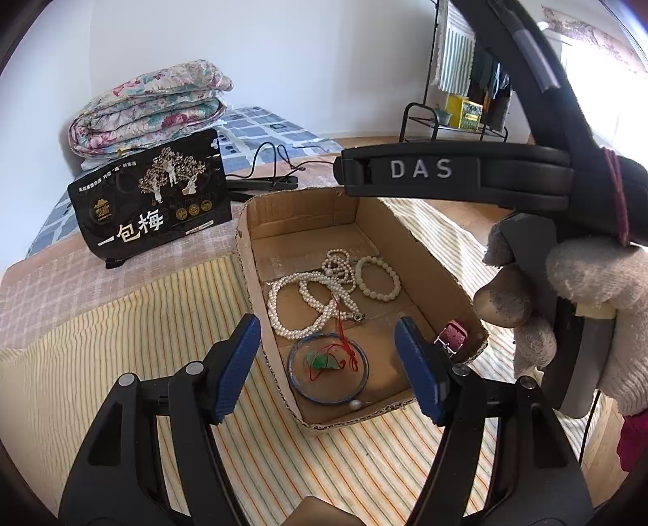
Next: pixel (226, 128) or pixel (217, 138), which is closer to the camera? Pixel (217, 138), by the look of it.
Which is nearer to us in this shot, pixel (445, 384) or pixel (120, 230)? Looks like pixel (445, 384).
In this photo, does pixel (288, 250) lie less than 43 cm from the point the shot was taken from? Yes.
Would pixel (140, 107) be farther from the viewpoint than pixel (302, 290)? Yes.
